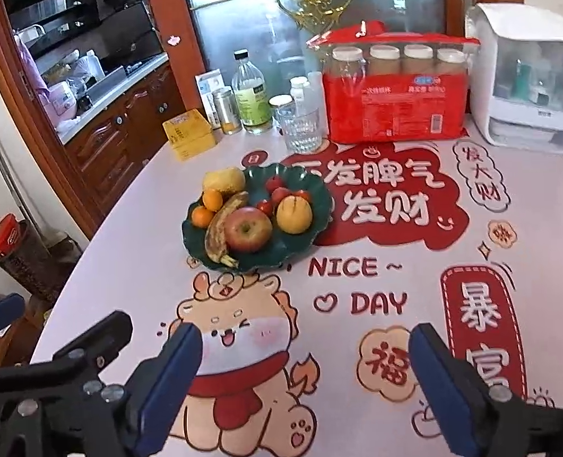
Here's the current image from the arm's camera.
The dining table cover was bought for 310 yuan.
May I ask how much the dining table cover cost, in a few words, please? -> 310 yuan
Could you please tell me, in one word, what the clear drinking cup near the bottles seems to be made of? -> Glass
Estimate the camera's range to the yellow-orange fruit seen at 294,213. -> 45.0 centimeters
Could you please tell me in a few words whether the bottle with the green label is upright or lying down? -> It is upright.
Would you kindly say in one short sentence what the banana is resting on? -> The banana is on the dark green plate.
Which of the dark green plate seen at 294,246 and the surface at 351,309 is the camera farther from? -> the dark green plate seen at 294,246
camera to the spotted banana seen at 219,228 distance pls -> 47.8 centimeters
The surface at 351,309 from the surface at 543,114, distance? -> 53.5 centimeters
